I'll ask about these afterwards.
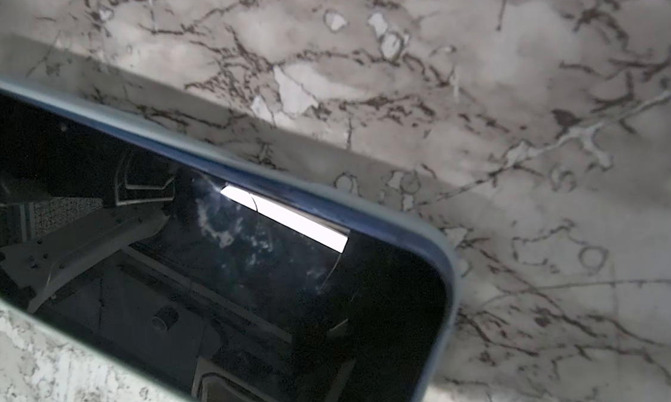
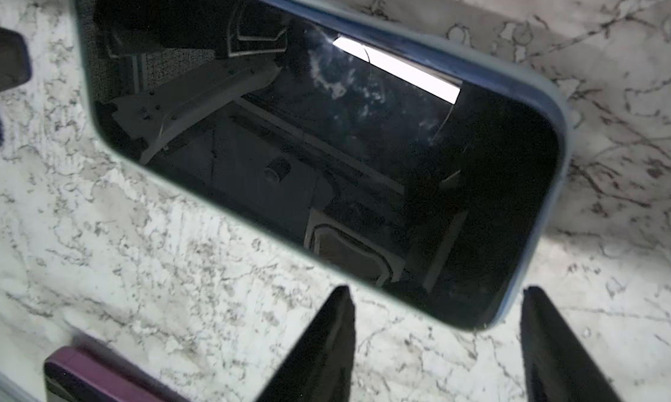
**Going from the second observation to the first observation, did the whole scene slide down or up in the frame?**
down

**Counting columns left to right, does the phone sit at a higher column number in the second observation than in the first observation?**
yes

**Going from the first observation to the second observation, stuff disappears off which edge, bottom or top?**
top

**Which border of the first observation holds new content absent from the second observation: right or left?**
right

